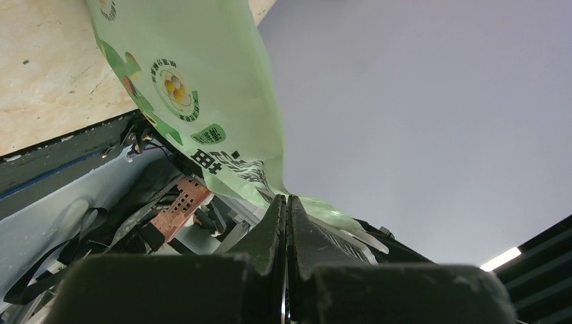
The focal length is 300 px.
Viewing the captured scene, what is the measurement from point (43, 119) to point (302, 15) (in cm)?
62.5

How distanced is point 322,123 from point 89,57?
62.7cm

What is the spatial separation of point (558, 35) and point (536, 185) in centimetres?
36.5

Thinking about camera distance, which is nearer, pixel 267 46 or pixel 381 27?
pixel 381 27

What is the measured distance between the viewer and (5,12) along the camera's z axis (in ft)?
0.630

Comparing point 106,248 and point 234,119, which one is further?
point 106,248

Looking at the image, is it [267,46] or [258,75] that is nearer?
[258,75]

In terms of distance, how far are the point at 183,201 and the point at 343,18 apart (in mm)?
734

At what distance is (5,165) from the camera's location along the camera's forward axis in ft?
0.995

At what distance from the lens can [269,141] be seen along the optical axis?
0.169 meters

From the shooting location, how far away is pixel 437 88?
2.473 ft

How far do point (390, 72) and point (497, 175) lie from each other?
39.7 cm

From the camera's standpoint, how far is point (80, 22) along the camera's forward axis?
0.247m

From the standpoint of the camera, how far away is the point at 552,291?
170.3 centimetres

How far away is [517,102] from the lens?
725 mm

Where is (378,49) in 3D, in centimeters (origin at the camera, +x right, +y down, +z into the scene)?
(23.0, -27.9, 75.0)

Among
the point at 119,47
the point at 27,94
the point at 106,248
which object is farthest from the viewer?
the point at 106,248

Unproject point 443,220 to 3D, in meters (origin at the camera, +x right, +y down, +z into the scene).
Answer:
(0.454, 0.169, 0.869)

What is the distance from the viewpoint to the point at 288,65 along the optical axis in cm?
80.8

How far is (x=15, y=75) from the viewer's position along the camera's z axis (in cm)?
23.2

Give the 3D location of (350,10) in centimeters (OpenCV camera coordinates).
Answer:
(15.7, -36.6, 73.3)

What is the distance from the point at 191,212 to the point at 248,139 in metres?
0.902

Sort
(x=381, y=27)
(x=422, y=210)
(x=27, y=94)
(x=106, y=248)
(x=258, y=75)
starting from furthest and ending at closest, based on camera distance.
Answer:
1. (x=422, y=210)
2. (x=106, y=248)
3. (x=381, y=27)
4. (x=27, y=94)
5. (x=258, y=75)
